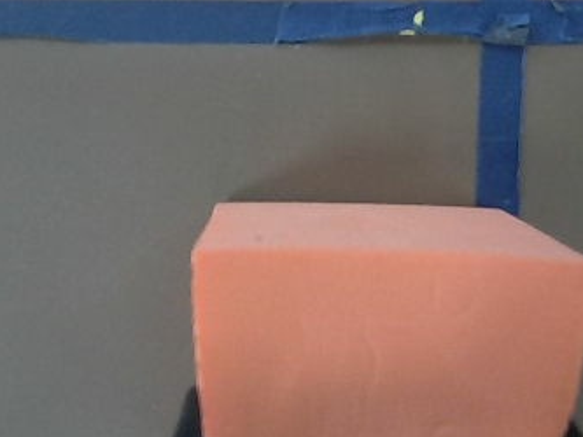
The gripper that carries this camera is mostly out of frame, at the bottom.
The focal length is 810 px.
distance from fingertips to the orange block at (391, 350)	4 cm
